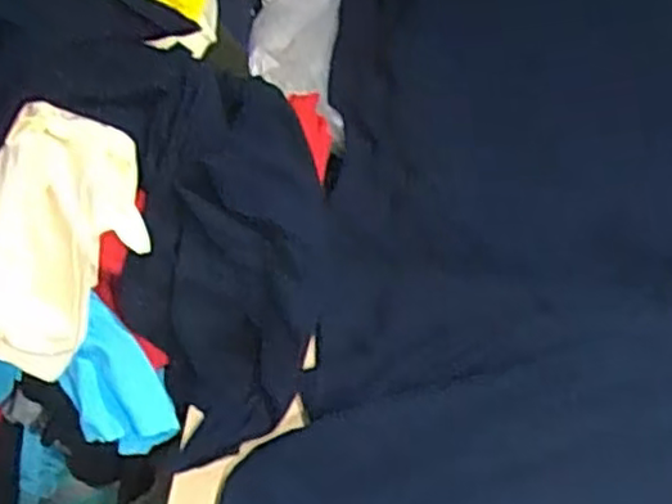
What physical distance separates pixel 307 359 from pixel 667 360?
38.2cm

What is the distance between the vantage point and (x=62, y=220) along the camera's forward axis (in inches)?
30.55

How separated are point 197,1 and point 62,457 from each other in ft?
2.017

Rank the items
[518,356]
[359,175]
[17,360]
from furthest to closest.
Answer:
[359,175] → [518,356] → [17,360]

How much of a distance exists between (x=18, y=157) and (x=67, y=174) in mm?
46

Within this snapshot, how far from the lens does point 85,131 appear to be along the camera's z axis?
80.5 centimetres

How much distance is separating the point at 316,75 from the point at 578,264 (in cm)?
49.7

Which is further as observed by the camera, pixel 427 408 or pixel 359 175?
pixel 359 175

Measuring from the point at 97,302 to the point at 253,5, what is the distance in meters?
0.755

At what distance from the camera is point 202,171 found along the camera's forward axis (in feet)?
2.614

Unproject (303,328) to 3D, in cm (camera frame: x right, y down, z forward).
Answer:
(-3.1, 7.4, 83.7)

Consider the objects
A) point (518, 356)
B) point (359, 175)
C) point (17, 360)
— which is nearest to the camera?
point (17, 360)

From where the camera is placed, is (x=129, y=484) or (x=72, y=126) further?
(x=129, y=484)

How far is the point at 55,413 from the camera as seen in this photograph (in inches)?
36.68

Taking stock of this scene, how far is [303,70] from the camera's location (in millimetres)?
1303

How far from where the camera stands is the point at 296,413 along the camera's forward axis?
0.827 metres

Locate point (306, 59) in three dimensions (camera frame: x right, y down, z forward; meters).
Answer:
(-0.046, -0.299, 1.338)

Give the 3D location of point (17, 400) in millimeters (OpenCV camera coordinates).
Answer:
(-349, 163, 933)

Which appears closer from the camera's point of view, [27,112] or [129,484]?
[27,112]

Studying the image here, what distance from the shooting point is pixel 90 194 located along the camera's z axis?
78.9 cm

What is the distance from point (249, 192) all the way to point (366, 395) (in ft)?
0.728

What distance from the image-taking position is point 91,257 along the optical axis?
0.785m

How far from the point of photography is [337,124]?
115.7cm
